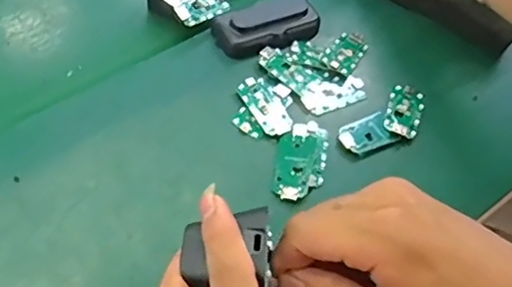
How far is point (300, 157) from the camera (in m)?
0.485
